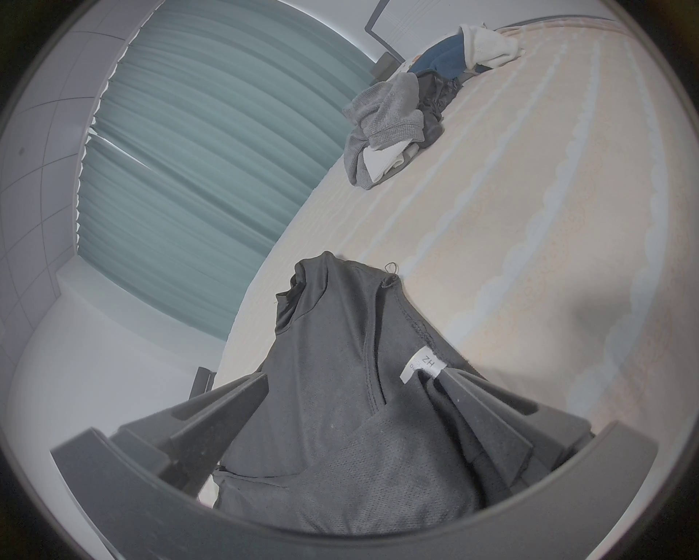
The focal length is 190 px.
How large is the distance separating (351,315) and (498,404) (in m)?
0.14

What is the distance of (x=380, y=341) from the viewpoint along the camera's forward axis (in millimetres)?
147

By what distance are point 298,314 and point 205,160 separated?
1.57 meters

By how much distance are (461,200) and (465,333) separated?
0.12 metres

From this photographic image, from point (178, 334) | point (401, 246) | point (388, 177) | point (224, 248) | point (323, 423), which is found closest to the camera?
point (323, 423)

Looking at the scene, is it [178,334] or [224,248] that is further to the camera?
[178,334]

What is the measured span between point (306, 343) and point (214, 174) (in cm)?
160.6

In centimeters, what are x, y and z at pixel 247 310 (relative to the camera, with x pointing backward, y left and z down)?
(-86.8, 50.3, 15.1)

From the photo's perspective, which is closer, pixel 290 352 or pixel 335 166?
pixel 290 352

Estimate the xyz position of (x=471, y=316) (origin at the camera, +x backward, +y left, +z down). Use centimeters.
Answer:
(-10.6, -7.8, 2.3)

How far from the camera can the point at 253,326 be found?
561 mm

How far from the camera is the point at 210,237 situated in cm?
143.7

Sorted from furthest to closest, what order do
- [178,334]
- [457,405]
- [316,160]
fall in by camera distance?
[178,334] → [316,160] → [457,405]

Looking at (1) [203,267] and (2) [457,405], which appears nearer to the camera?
(2) [457,405]

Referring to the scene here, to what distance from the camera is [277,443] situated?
0.562 ft

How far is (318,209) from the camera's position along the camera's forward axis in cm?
64.1

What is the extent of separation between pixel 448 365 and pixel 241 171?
1650 millimetres

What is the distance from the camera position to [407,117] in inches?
8.69

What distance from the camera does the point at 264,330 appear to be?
44.5 centimetres

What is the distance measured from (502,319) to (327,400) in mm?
153

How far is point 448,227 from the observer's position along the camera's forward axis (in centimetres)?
15.3

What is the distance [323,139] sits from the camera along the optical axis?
1.21m

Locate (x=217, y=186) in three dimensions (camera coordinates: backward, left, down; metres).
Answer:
(-1.206, 1.026, -0.729)
